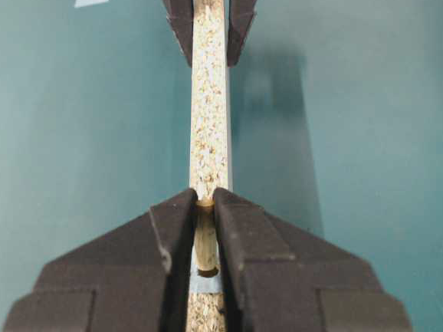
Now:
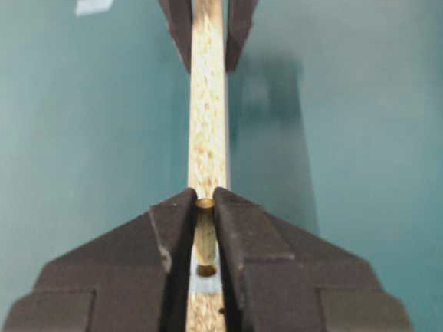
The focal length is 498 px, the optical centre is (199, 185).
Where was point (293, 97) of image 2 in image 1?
[296, 91]
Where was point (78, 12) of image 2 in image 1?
[77, 6]
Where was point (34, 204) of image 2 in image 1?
[33, 203]
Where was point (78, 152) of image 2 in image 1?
[77, 149]
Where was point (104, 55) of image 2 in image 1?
[104, 50]
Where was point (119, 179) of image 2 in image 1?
[119, 176]
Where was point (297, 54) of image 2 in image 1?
[301, 46]
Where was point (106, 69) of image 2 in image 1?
[105, 64]
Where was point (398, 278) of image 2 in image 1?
[404, 277]
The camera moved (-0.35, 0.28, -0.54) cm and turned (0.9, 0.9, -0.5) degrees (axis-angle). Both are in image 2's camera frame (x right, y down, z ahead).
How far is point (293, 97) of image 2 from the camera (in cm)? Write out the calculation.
Same point in image 1: (296, 91)
Lens distortion: small
With the camera's turn undone = (296, 91) rotated by (-0.9, -0.9, 0.5) degrees = (288, 100)
Parallax in x = 288 − 293 = -5 px, too small to triangulate
Depth ≈ 29.9 cm
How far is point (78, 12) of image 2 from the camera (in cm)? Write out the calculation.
Same point in image 1: (77, 6)
Lens distortion: small
With the camera's turn undone = (77, 6) rotated by (-0.9, -0.9, 0.5) degrees = (71, 13)
Parallax in x = 71 − 78 = -7 px, too small to triangulate
Depth ≈ 37.0 cm
